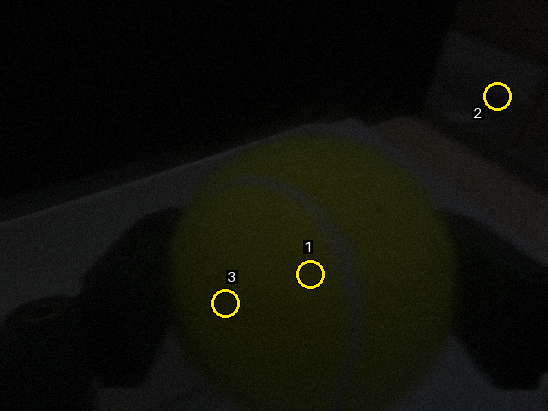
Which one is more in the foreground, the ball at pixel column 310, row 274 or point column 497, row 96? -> the ball at pixel column 310, row 274
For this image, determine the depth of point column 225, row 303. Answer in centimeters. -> approx. 7.0 centimetres
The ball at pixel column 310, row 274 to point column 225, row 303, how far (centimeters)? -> approx. 1.7 centimetres
